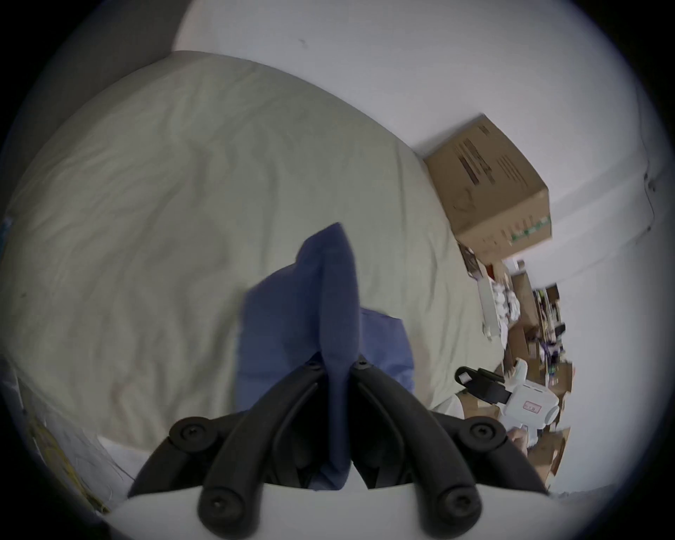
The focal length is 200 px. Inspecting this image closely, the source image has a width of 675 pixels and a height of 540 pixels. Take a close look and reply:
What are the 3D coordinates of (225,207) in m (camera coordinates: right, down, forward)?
(-0.171, -0.097, 0.264)

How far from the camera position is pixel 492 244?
2.651 ft

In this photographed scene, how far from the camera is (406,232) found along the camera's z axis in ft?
1.730

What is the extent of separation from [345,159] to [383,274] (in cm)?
34.0

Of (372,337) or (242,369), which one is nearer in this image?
(242,369)

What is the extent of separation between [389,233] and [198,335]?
438 millimetres

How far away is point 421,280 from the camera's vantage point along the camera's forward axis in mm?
484

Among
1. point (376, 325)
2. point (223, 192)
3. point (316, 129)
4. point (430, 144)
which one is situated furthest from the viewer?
point (430, 144)

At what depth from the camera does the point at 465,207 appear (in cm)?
75.8

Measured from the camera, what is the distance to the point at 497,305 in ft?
2.308

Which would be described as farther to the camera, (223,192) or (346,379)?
(223,192)

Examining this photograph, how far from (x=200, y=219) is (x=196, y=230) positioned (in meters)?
0.019

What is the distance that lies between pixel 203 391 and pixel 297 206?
0.318m

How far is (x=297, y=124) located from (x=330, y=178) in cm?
21.4

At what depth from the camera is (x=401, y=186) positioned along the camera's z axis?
63.4 cm

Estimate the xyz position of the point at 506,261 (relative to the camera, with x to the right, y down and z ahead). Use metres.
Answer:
(1.393, -0.079, 1.272)

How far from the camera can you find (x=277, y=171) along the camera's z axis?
0.347m

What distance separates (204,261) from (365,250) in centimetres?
29.1

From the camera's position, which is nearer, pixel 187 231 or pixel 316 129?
pixel 187 231

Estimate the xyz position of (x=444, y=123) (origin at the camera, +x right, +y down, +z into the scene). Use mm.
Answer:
(586, -810, 794)

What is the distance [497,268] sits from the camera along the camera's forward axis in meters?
1.016

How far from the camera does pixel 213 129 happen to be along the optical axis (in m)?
0.294

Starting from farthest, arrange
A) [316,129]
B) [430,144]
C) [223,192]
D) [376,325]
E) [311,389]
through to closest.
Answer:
[430,144] → [316,129] → [376,325] → [223,192] → [311,389]
